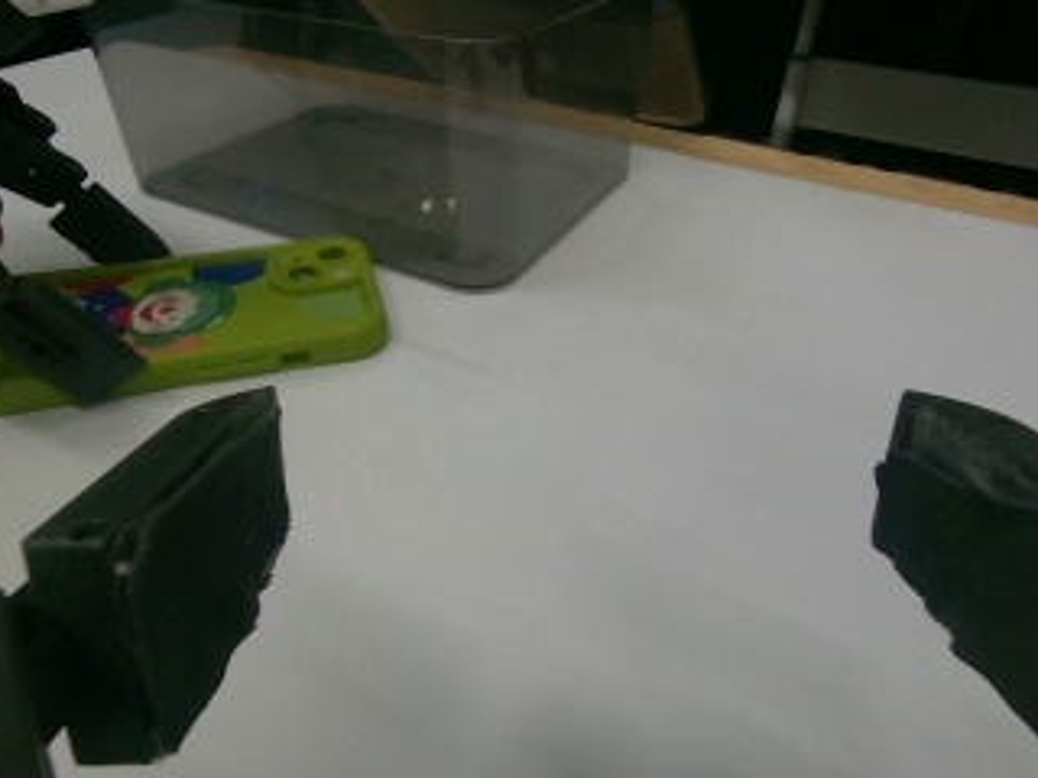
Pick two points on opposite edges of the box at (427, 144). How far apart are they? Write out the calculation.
Actual size ≈ 24.8 cm
Opposite edges: (128, 144), (627, 144)
Size in pixels = 627 - 128 = 499 px
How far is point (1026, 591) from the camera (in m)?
0.068
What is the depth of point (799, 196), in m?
0.376
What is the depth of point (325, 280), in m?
0.275
